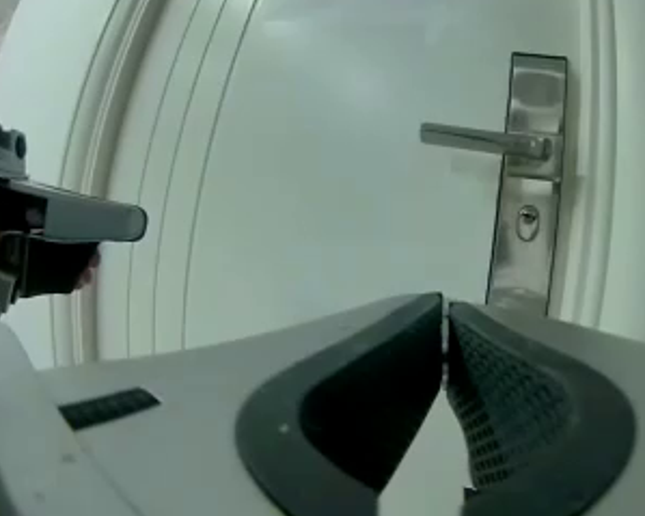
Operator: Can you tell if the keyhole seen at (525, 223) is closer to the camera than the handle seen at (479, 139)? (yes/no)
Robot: No
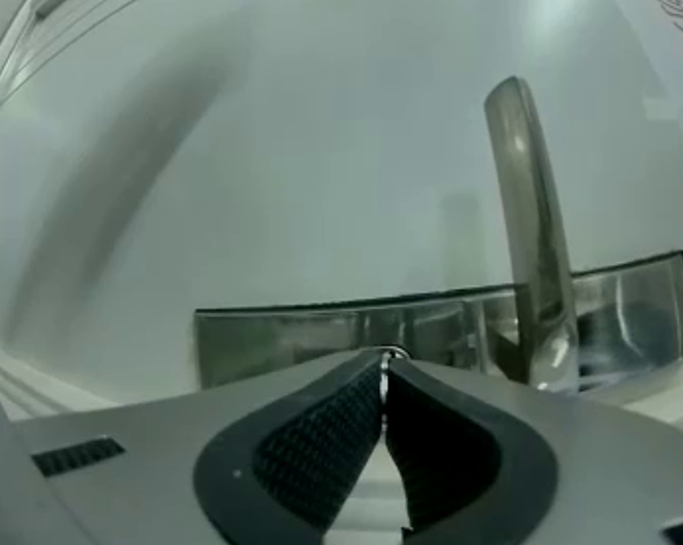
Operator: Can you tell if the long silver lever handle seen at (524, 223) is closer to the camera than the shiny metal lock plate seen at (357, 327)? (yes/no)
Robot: Yes
